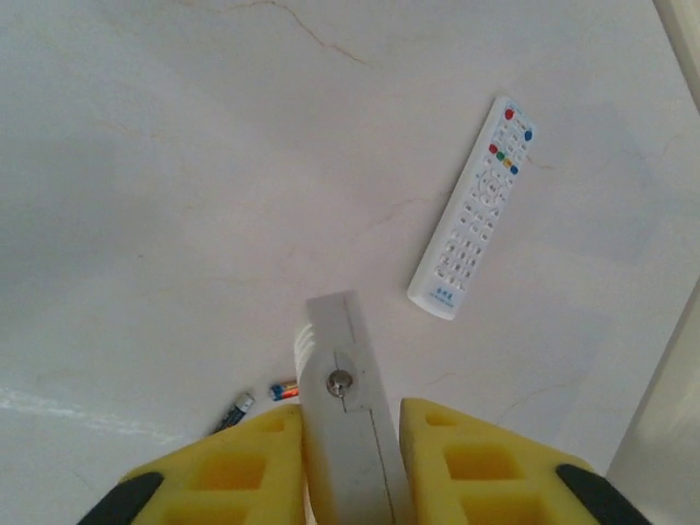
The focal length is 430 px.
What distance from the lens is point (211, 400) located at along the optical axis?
0.28 m

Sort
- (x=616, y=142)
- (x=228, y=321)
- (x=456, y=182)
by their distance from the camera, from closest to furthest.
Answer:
(x=228, y=321), (x=456, y=182), (x=616, y=142)

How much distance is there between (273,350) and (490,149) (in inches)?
8.84

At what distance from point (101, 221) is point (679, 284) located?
722mm

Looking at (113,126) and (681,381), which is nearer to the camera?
(113,126)

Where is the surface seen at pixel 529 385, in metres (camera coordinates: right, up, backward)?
(0.195, -0.134, -0.465)

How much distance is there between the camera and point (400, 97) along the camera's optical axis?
30.6 cm

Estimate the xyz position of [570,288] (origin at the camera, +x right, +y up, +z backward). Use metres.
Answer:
(0.240, -0.029, -0.467)

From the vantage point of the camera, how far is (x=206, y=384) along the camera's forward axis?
27.5cm

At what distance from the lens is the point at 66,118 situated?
0.21 metres

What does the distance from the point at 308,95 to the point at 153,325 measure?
0.17 meters

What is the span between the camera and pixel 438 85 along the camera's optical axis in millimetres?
321

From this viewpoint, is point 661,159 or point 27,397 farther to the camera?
point 661,159

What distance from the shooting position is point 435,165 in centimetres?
33.5

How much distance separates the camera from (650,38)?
45.1 centimetres

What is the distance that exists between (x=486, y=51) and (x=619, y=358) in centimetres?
44.3

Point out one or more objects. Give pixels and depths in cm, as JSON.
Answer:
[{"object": "dark battery", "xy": [233, 413], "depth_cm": 28.2}, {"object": "reddish battery", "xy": [283, 389], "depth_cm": 29.9}]

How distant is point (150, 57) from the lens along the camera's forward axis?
8.75 inches
